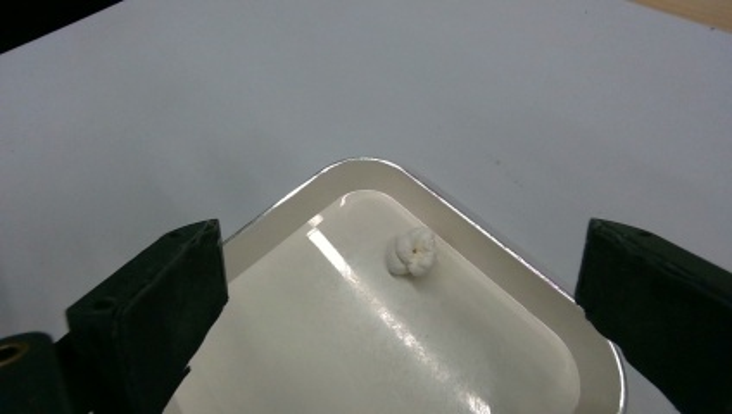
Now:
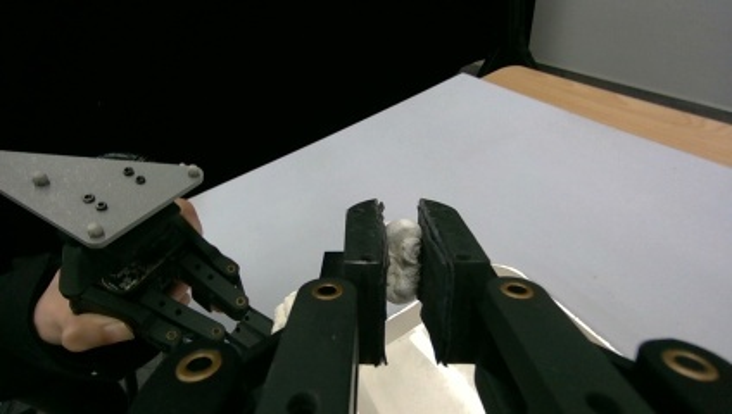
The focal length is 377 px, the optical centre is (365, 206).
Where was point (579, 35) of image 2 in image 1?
out of view
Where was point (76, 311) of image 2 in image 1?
out of view
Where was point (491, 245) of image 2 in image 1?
[358, 134]
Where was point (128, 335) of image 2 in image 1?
out of view
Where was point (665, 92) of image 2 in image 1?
out of view
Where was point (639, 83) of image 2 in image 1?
out of view
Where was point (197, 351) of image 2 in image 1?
on the gripper
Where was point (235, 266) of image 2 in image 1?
out of view
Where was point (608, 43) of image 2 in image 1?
out of view
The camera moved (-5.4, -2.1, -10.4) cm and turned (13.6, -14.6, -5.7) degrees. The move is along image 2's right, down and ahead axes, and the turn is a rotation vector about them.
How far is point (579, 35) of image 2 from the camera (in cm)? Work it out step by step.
Match in image 1: out of view, so can't triangulate
Depth ≈ 145.3 cm
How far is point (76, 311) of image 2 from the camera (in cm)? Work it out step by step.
Match in image 1: out of view, so can't triangulate
Depth ≈ 20.7 cm
